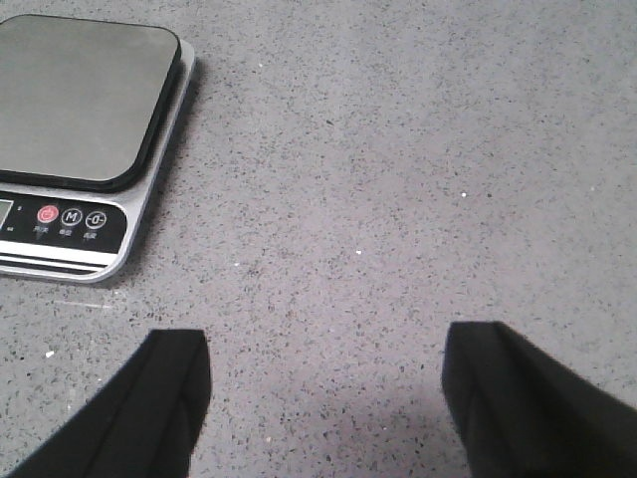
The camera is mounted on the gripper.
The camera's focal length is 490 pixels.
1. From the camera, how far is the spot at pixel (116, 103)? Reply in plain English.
It's about 32.4 cm away.
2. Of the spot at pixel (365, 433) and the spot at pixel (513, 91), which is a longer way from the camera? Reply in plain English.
I think the spot at pixel (513, 91).
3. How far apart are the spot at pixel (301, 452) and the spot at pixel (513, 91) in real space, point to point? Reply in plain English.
Straight line: 31.6 cm.
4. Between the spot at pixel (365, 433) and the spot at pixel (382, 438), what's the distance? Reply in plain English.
0.9 cm or so.
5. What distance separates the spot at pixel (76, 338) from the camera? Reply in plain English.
The spot at pixel (76, 338) sits about 27.8 cm away.
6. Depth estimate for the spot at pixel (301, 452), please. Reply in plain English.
It's 25.3 cm away.
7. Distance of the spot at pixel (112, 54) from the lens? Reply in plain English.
It's about 34.7 cm away.
